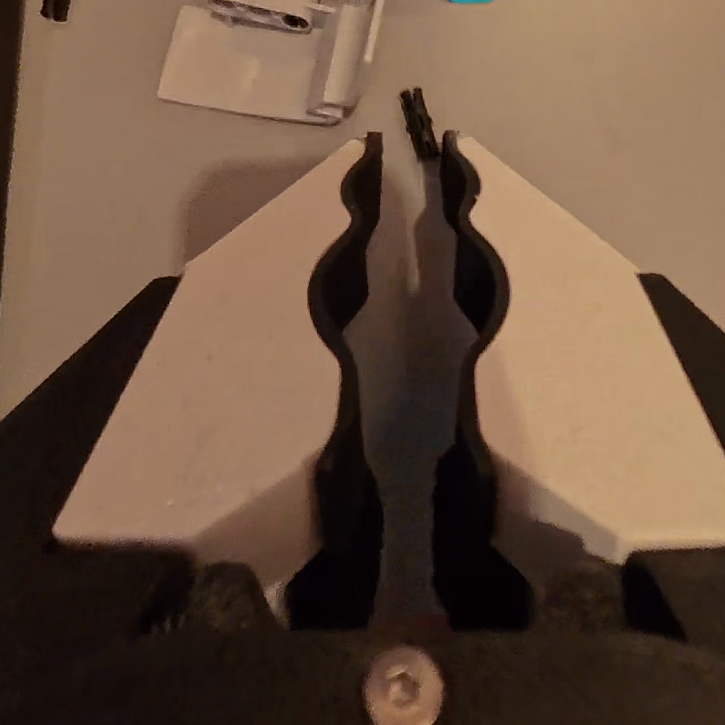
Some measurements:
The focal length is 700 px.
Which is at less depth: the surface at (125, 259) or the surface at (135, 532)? surface at (135, 532)
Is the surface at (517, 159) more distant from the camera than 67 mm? Yes.
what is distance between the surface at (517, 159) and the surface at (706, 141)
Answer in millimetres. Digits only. 43
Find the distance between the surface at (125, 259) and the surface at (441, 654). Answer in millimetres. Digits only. 119
